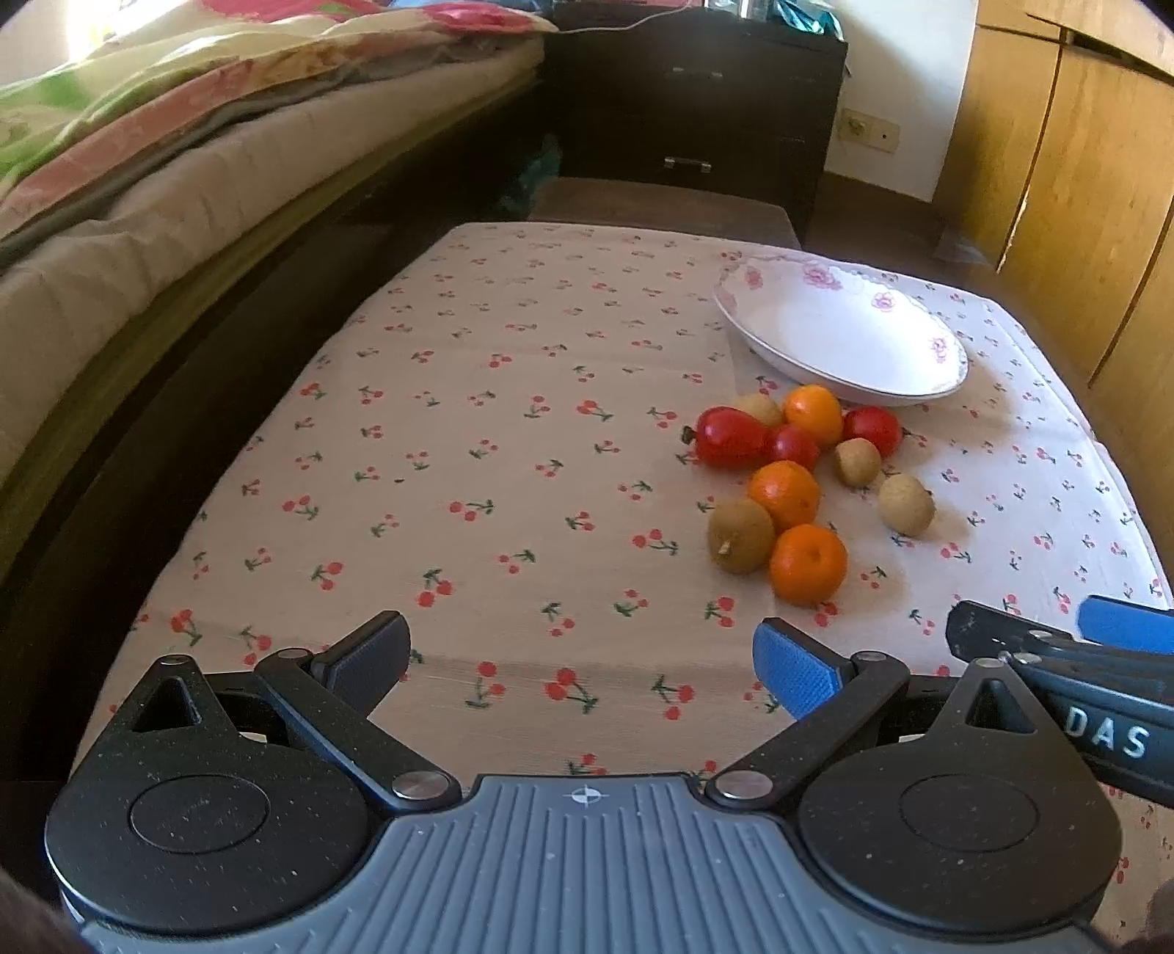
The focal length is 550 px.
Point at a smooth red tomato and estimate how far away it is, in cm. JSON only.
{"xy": [874, 425], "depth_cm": 26.5}
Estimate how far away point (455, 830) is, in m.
0.05
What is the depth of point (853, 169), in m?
1.17
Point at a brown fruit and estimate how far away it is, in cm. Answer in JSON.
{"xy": [739, 538], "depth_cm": 21.4}
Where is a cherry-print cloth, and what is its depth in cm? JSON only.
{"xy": [478, 465], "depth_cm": 25.7}
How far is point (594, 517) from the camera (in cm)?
24.1
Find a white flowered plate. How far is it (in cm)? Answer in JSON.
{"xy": [821, 323], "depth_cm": 36.3}
